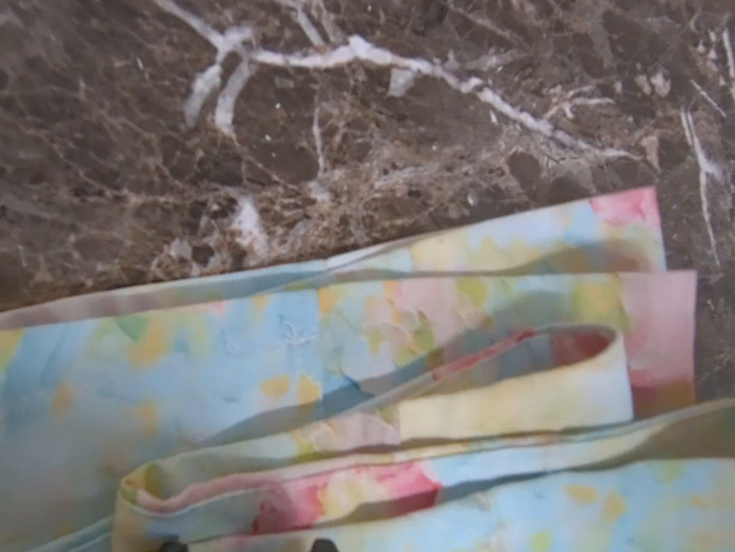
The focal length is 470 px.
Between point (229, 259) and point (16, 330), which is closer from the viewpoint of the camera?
point (16, 330)

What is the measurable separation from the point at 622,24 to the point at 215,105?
205 mm

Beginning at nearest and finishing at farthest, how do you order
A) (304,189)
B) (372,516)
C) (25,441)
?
(25,441) < (372,516) < (304,189)

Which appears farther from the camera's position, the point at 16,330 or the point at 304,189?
the point at 304,189

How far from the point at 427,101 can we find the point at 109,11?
0.335ft

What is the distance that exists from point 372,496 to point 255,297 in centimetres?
5.2

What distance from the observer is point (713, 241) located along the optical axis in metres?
0.262

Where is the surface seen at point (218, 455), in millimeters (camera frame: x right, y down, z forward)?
(-33, 37, 96)

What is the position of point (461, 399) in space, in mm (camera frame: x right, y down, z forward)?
(23, 31, 134)

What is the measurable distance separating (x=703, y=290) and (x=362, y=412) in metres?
0.195

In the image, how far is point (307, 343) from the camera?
0.390 ft

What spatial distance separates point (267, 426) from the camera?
4.25 inches

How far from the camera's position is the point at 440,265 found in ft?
0.500

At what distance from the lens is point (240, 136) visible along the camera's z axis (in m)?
0.124

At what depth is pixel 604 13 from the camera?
0.798 feet

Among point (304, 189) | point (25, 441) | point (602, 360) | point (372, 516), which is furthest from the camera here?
point (602, 360)

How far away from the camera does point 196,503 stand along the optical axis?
3.46 inches

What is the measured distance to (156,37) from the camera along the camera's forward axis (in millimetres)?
114

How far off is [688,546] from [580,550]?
0.031 m

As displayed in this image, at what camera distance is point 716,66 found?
29.5 cm

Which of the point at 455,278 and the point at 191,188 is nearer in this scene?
the point at 191,188

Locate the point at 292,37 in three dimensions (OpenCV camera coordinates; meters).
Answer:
(-0.023, -0.066, 0.141)

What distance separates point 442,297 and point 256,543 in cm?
8.3
